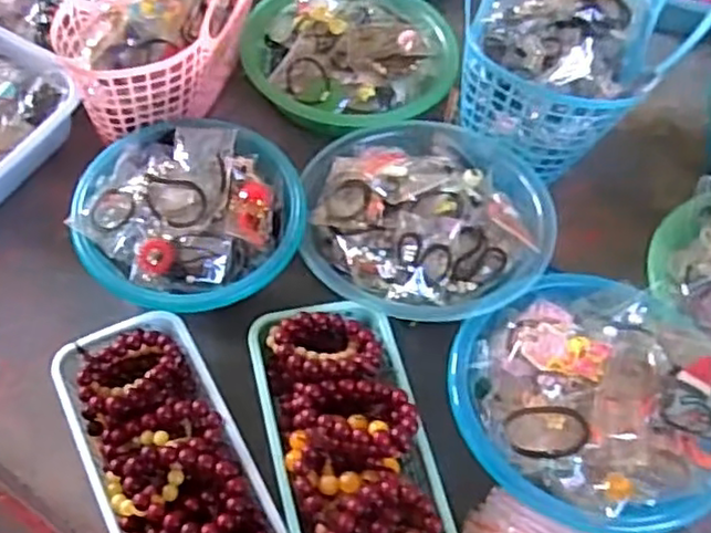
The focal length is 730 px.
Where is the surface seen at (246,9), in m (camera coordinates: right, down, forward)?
(-0.121, -0.271, 0.785)

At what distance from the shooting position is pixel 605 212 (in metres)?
0.906

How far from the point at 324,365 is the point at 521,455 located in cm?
17.1

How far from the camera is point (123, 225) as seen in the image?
670 millimetres

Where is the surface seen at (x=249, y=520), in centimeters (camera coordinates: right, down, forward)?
(-8.5, 20.2, 55.9)

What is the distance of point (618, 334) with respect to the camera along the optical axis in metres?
0.683

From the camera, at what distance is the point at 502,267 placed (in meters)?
0.723

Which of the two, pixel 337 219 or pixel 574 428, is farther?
pixel 337 219

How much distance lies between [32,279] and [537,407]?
52.7cm

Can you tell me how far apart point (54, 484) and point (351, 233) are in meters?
0.364

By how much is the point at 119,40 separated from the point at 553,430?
548mm

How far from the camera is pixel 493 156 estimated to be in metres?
0.796

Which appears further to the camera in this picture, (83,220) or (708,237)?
(708,237)

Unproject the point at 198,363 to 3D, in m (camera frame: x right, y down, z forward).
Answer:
(-0.143, 0.088, 0.637)

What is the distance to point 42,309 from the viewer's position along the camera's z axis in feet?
2.451

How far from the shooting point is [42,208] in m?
0.772

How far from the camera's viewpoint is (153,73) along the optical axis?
2.252 feet

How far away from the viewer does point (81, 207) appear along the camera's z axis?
2.216ft

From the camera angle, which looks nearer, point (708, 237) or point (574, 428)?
point (574, 428)

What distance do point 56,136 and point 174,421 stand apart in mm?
388

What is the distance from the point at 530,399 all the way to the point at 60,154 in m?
0.569
